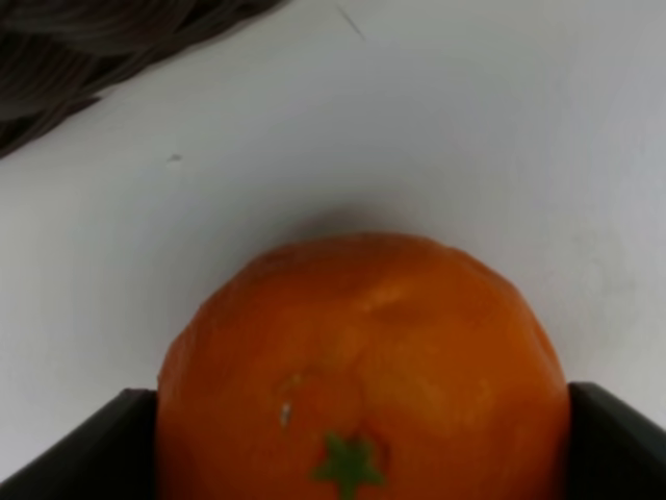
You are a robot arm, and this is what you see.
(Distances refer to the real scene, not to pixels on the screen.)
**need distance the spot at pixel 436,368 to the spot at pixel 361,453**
Just about 15mm.

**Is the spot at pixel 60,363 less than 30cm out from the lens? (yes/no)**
yes

